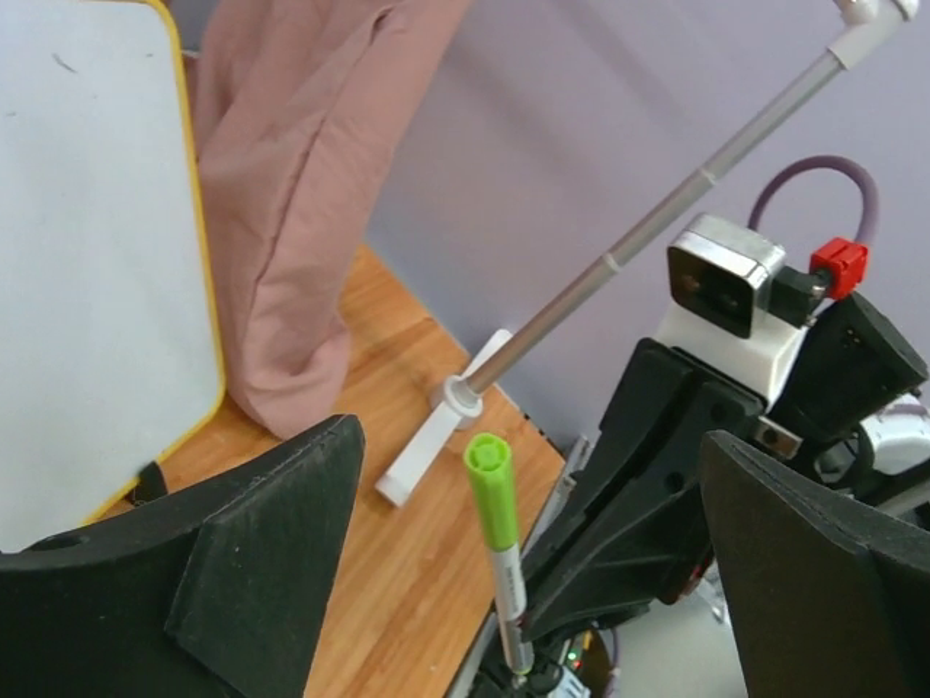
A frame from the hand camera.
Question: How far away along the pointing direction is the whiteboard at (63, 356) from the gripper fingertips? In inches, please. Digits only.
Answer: 4.9

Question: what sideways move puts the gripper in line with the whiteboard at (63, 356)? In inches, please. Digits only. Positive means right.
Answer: -9.8

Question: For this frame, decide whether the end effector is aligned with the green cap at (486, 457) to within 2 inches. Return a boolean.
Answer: true

